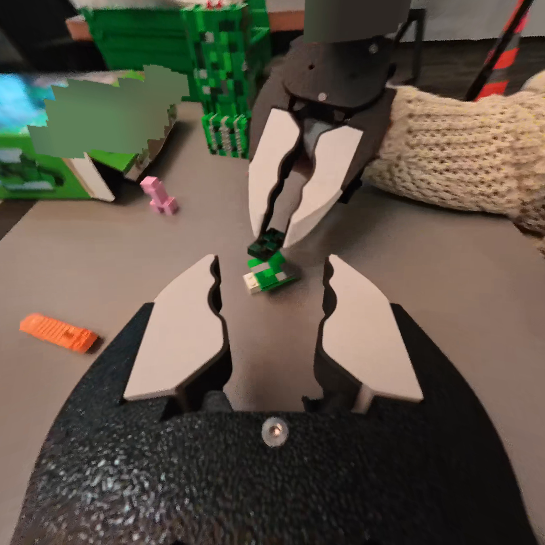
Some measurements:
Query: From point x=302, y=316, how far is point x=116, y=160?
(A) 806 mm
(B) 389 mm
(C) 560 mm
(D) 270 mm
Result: (D)
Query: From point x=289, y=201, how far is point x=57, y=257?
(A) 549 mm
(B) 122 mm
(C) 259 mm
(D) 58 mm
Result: (C)
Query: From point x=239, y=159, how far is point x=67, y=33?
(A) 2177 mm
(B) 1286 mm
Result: (B)
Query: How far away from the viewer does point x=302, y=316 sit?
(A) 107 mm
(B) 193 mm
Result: (B)
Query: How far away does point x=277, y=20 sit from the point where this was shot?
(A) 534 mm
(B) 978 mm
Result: (A)
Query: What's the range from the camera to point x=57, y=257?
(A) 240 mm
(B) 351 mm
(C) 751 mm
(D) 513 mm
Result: (A)
